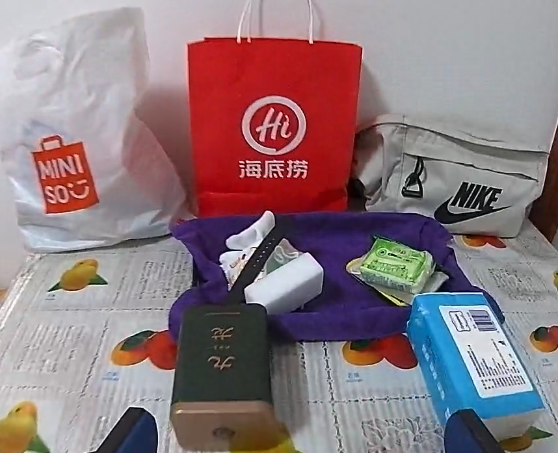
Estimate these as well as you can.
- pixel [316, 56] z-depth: 49.8 cm
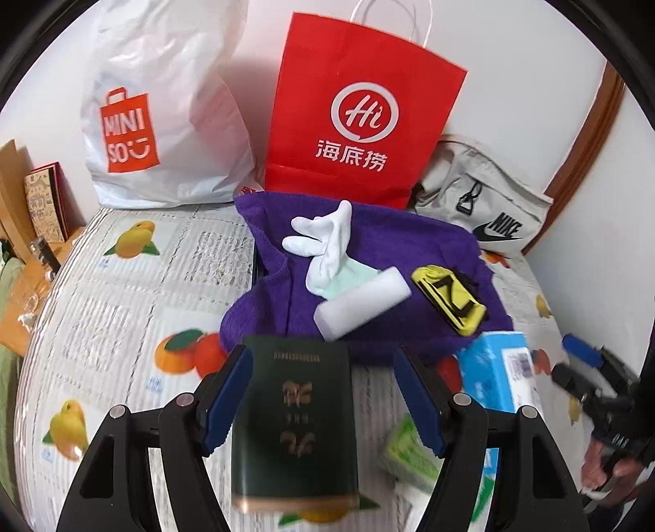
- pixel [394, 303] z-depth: 21.1 cm
